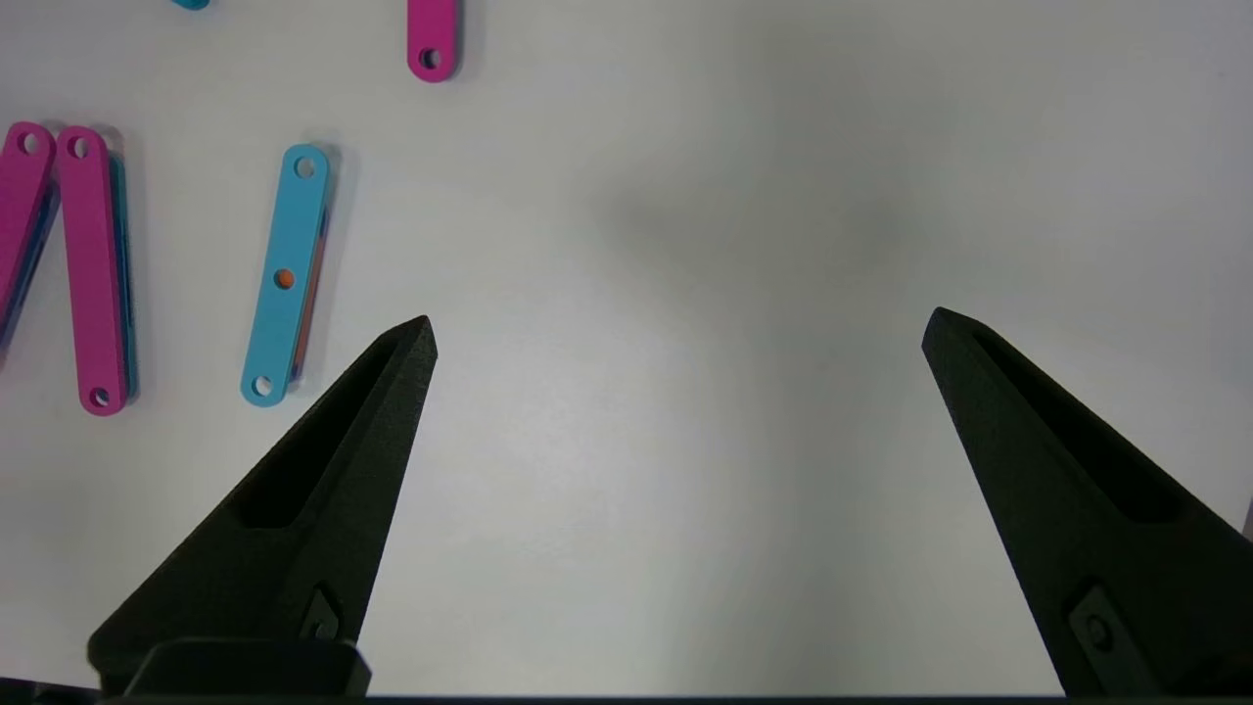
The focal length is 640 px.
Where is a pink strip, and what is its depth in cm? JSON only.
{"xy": [80, 169], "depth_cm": 27.9}
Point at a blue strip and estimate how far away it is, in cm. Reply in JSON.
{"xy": [301, 189], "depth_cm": 27.9}
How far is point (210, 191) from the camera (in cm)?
29.1
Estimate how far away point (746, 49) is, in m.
0.28
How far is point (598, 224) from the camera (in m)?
0.29
